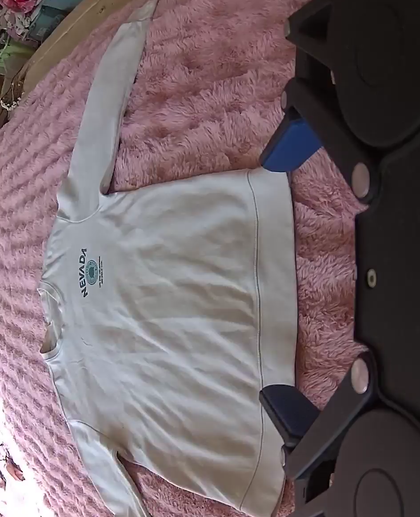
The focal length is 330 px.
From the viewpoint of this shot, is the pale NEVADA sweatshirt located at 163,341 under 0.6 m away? Yes.
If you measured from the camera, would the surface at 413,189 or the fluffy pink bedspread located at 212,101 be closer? The surface at 413,189.
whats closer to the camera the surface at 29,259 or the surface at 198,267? The surface at 198,267.
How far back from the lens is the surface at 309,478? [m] About 0.074 m.
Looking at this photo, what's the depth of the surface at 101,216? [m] About 0.591 m.
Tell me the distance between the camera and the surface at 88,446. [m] About 0.602 m.
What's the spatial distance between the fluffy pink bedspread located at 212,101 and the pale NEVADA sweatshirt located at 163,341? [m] About 0.355 m.
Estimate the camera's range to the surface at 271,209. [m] About 0.386 m.
